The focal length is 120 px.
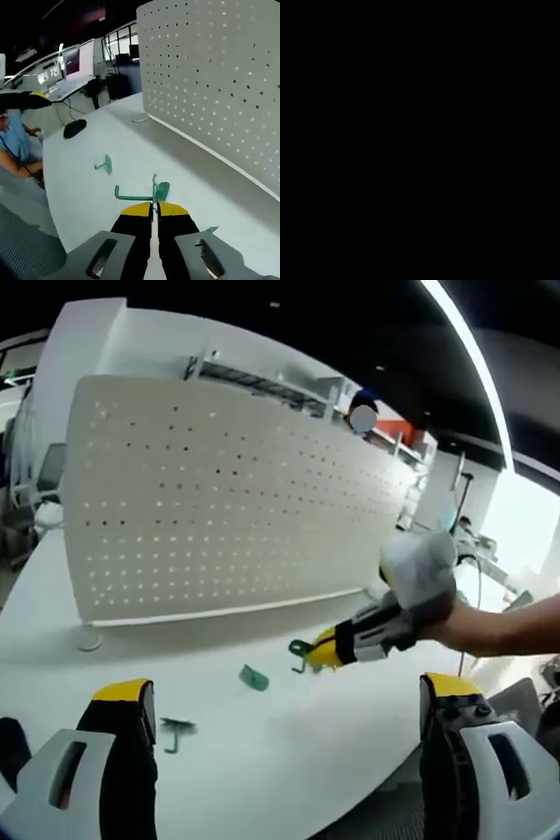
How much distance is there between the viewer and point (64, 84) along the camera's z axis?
67.1 centimetres

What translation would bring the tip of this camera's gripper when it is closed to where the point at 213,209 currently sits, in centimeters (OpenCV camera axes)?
(10.1, 6.4, 4.3)

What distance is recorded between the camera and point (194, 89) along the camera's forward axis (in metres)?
0.225

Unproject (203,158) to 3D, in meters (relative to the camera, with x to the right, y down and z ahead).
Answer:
(0.146, 0.041, 0.258)

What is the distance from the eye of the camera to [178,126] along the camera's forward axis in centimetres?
32.4

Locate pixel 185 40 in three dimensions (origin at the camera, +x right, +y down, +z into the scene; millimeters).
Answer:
(82, -199, 174)

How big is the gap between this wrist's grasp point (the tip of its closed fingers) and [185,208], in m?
0.097

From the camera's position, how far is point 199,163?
9.78 inches

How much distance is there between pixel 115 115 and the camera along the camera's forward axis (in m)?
0.454

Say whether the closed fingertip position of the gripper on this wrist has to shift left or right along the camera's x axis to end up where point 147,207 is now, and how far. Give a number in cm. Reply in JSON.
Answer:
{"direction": "left", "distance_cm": 2.1}

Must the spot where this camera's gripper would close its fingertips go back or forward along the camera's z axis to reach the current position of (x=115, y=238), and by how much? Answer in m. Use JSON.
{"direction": "back", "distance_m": 0.072}

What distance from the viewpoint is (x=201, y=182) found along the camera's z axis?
0.212m

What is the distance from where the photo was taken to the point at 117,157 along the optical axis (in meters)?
0.295

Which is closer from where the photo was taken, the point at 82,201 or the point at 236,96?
the point at 236,96

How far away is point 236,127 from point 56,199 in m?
0.414

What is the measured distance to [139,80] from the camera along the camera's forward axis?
2144mm

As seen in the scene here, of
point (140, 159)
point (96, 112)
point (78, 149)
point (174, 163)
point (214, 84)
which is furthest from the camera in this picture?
point (96, 112)

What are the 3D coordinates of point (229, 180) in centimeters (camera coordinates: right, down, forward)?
(18.5, 8.5, 20.0)

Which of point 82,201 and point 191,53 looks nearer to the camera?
point 191,53

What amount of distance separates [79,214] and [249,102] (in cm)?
37.2

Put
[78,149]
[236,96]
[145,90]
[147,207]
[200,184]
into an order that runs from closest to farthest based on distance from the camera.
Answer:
[147,207], [236,96], [200,184], [78,149], [145,90]

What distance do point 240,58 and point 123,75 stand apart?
2.574 metres

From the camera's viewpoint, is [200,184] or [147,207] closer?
[147,207]

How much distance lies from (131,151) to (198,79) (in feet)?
0.735

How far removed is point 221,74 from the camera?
159 millimetres

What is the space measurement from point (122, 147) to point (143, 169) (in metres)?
0.090

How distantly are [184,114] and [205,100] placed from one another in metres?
0.075
